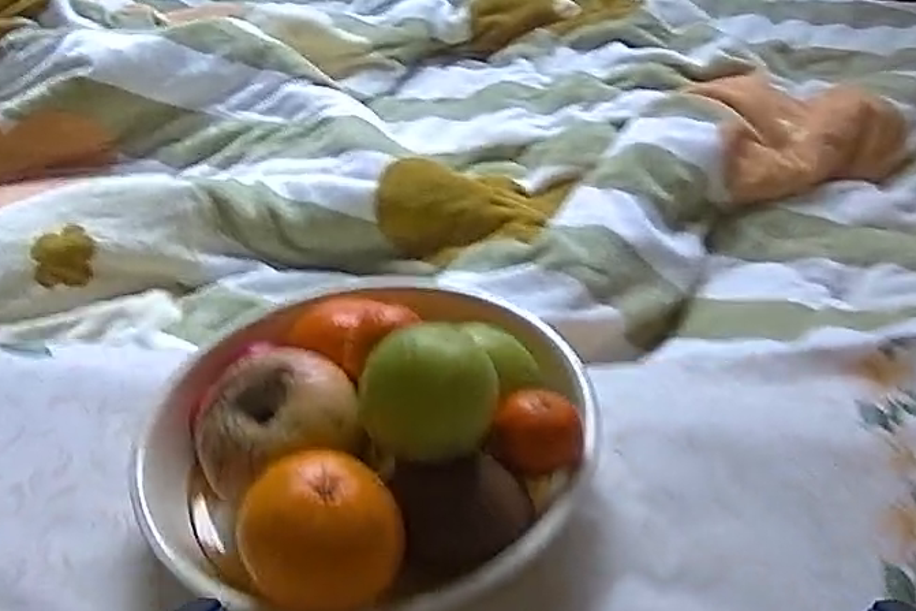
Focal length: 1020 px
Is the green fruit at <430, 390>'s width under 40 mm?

No.

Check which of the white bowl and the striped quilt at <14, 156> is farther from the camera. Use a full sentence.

Given the white bowl and the striped quilt, the farther one from the lens is the striped quilt.

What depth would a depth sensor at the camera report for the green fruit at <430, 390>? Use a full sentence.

The distance between the camera and the green fruit at <430, 390> comes out to 362 mm.

